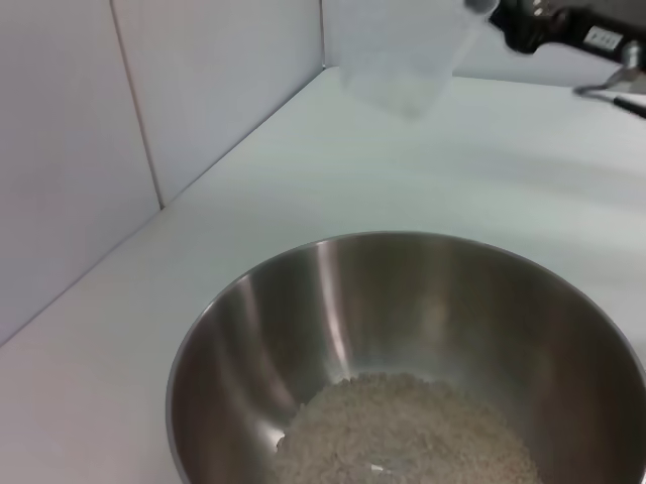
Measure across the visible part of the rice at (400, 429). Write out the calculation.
Real size ≈ 12.7 cm
Edges: (288, 429), (509, 429)
Size in the image = 509 − 288 = 221 px
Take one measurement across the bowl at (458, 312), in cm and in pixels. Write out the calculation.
Real size ≈ 21.6 cm
Edges: (176, 358), (635, 358)
Size in the image = 635 − 176 = 459 px
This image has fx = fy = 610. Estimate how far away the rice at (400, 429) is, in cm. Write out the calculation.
Depth = focal length × real size ÷ size in the image = 610 × 12.7 ÷ 221 = 35.1 cm
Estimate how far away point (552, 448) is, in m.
0.330
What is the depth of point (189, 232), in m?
0.549
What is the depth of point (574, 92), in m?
0.721
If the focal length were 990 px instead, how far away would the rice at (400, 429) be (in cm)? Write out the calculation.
Depth = focal length × real size ÷ size in the image = 990 × 12.7 ÷ 221 = 56.9 cm
